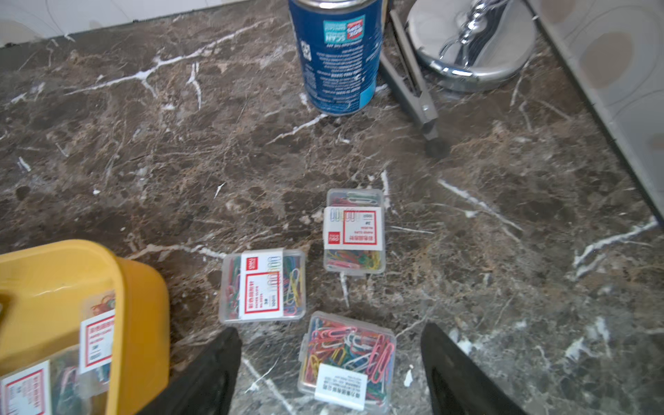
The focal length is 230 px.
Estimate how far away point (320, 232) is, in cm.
22.6
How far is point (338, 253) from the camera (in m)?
0.196
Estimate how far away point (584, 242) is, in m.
0.210
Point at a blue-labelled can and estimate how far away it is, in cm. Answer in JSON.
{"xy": [337, 28], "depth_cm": 17.5}
